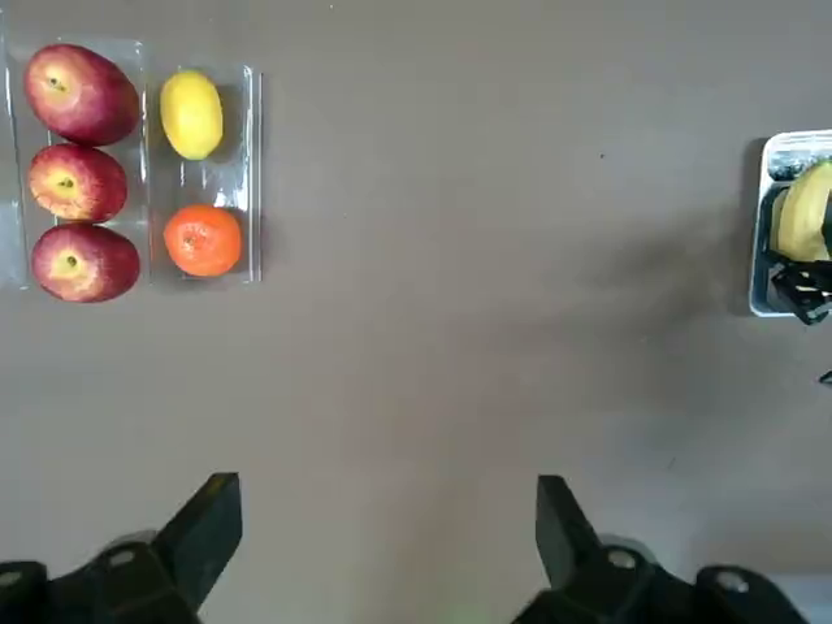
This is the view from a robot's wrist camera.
At its longest, the lemon @ x=191, y=112 measures roughly 8.3 centimetres.
